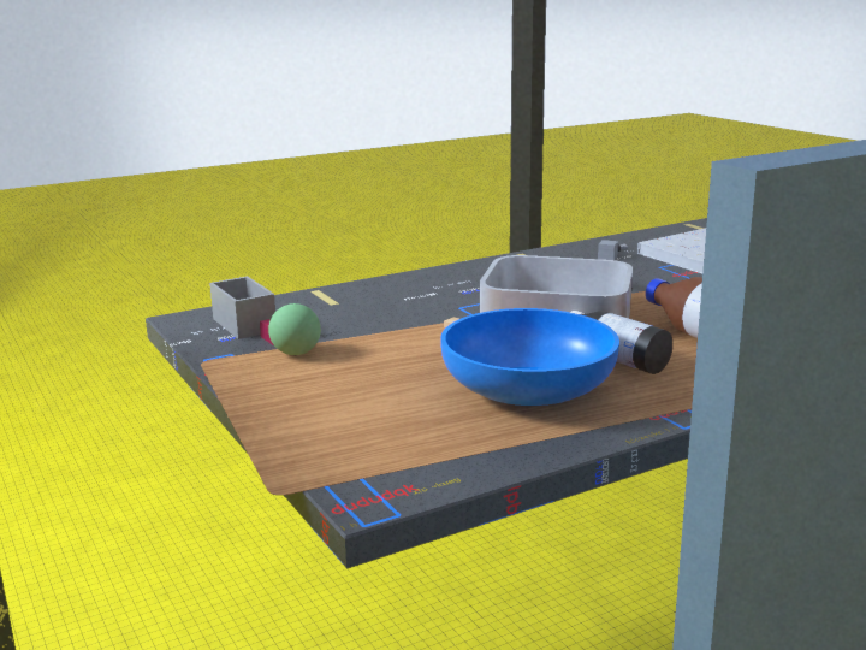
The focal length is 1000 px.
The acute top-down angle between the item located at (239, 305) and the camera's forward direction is 31 degrees.
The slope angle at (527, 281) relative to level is 90 degrees.
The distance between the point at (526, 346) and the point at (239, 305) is 33.2 cm.
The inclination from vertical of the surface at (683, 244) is 90 degrees.
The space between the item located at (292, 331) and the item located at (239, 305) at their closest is 5.2 cm.
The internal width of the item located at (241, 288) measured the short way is 4.2 cm.
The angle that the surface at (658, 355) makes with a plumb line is 0 degrees.
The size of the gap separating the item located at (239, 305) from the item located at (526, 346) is 24.4 cm.
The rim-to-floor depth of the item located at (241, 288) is 4.3 cm.
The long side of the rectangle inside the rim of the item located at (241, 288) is 7.7 cm.
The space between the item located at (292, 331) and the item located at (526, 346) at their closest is 15.4 cm.
